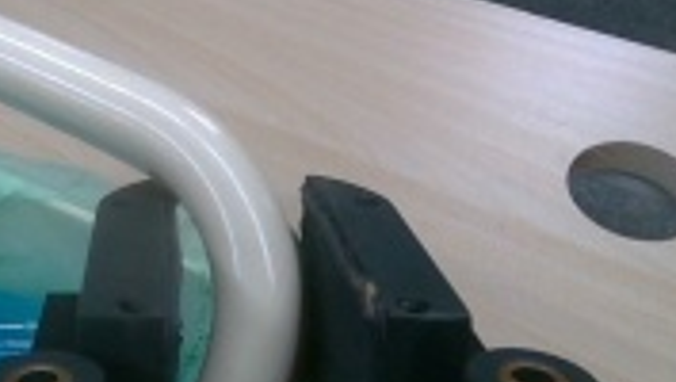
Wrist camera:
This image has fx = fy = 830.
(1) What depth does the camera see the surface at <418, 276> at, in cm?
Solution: approx. 8.2 centimetres
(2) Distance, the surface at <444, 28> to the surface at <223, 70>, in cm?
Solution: approx. 10.7 centimetres
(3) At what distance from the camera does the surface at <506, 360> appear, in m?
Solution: approx. 0.077 metres
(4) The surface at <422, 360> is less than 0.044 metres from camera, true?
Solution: no
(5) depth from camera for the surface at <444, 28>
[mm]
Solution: approx. 412 millimetres
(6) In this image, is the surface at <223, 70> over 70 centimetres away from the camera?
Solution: no
